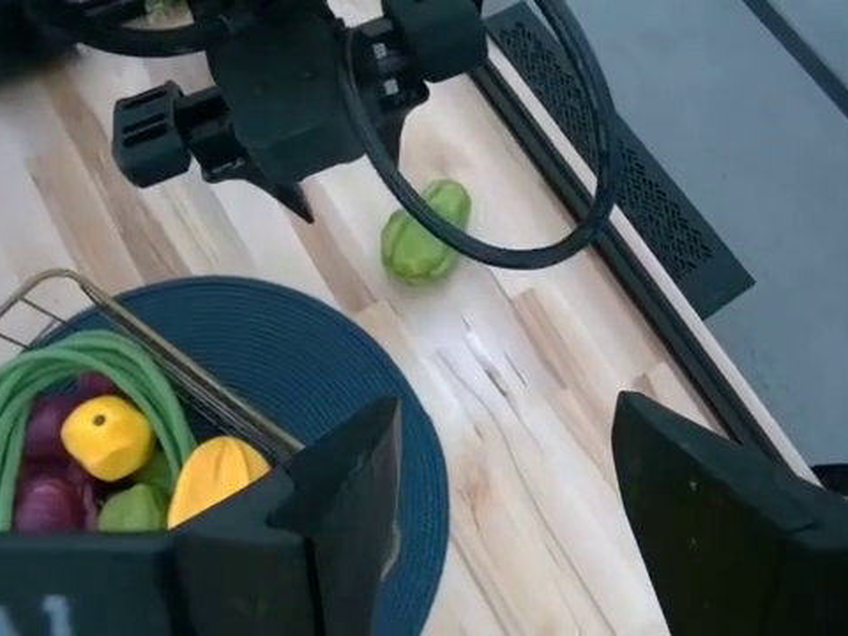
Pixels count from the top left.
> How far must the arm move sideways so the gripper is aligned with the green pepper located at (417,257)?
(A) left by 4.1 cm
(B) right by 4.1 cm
A
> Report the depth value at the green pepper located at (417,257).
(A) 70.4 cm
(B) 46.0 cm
B
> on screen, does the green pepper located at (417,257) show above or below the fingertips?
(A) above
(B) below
A
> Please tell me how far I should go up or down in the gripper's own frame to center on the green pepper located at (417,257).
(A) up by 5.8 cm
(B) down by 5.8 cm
B
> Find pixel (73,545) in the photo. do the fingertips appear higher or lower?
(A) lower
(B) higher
B
